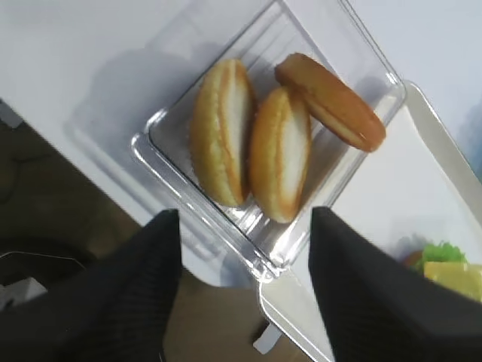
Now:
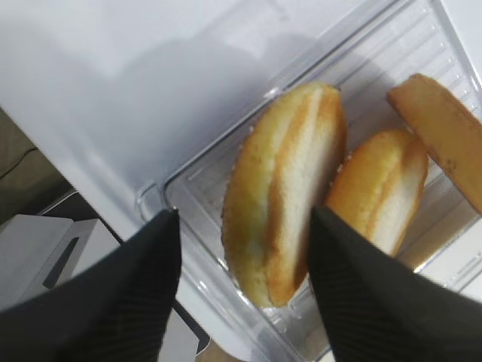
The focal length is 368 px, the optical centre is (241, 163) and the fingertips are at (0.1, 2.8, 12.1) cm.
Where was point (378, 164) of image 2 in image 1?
[276, 101]
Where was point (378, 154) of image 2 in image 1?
[275, 97]
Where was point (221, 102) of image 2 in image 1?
[168, 88]
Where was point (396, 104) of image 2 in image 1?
[281, 71]
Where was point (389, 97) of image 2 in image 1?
[276, 70]
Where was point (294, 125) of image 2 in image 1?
[224, 78]
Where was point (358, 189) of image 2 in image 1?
[268, 116]
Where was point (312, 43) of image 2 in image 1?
[221, 47]
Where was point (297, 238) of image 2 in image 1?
[238, 152]
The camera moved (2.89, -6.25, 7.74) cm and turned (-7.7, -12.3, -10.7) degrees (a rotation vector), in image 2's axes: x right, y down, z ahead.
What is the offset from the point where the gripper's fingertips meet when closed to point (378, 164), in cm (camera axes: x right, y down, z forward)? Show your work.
Match in image 1: (276, 101)
Lens distortion: small
With the camera's turn undone = (276, 101) rotated by (7.7, 12.3, 10.7) degrees = (378, 60)
Parallax in y = 60 - 164 = -104 px
Pixels from centre = 60 - 163 = -103 px
Depth = (focal length * move down - pixels from centre * move ahead) / parallax = (368 * (-6.25) - (-103) * 7.74) / (-104) = (-2300 - (-797.22)) / (-104) = -1502.78 / (-104) = 14.4 cm
Right of the camera = (x - centre x) * depth / focal length = (378 - 241) * 14.4 / 368 = 5.4 cm
Down from the camera = (y - centre y) * depth / focal length = (164 - 163) * 14.4 / 368 = 0.0 cm
From the fingertips = (right, down, depth) - fingertips = (5.4, 0.0, 14.4) - (0.1, 2.8, 12.1) = (5.3, -2.8, 2.3) cm
Between the fingers? no
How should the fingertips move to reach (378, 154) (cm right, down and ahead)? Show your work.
Match in image 1: (275, 97)
Lens distortion: small
With the camera's turn undone = (275, 97) rotated by (7.7, 12.3, 10.7) degrees = (378, 56)
Parallax in y = 56 - 154 = -98 px
Pixels from centre = 56 - 163 = -107 px
Depth = (focal length * move down - pixels from centre * move ahead) / parallax = (368 * (-6.25) - (-107) * 7.74) / (-98) = (-2300 - (-828.18)) / (-98) = -1471.82 / (-98) = 15.0 cm
Right of the camera = (x - centre x) * depth / focal length = (378 - 241) * 15.0 / 368 = 5.6 cm
Down from the camera = (y - centre y) * depth / focal length = (154 - 163) * 15.0 / 368 = -0.4 cm
From the fingertips = (right, down, depth) - fingertips = (5.6, -0.4, 15.0) - (0.1, 2.8, 12.1) = (5.5, -3.2, 2.9) cm
Between the fingers? no
